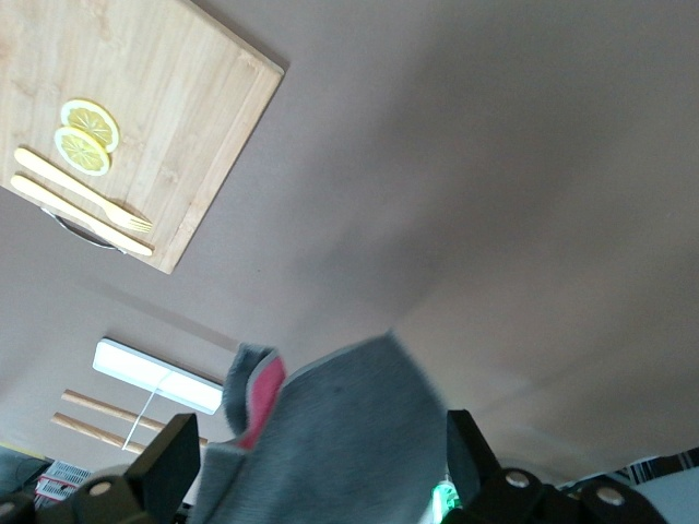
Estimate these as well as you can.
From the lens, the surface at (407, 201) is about 453 mm away.
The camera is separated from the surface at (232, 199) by 478 mm.
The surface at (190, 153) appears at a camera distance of 430 mm.
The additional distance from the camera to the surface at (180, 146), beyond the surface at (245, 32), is 61 mm.
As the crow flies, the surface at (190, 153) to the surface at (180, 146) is 11 mm.
